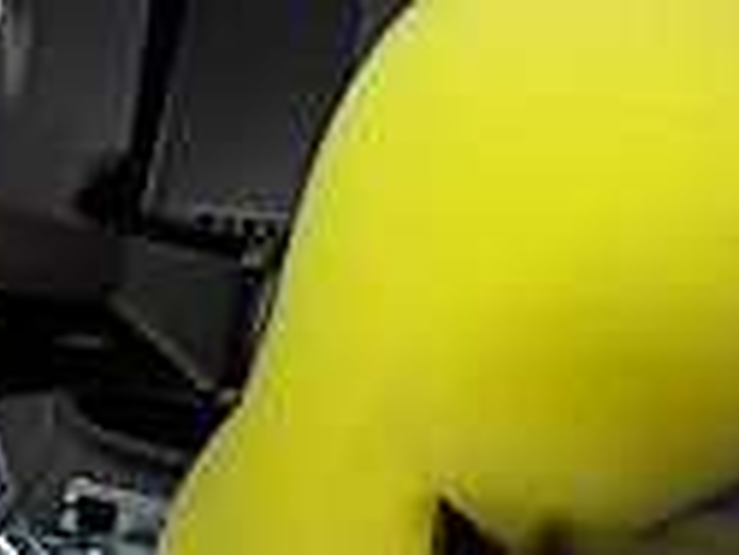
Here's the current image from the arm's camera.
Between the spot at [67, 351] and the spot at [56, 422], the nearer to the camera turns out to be the spot at [67, 351].
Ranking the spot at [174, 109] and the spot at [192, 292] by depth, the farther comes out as the spot at [174, 109].
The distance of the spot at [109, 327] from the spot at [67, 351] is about 0.022 m.
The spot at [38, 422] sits 0.458 m from the camera.
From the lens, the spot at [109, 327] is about 0.264 m away.
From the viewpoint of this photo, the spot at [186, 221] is 0.456 m away.
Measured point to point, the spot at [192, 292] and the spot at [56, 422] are 0.287 m apart.
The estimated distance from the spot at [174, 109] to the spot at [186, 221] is 0.105 m.
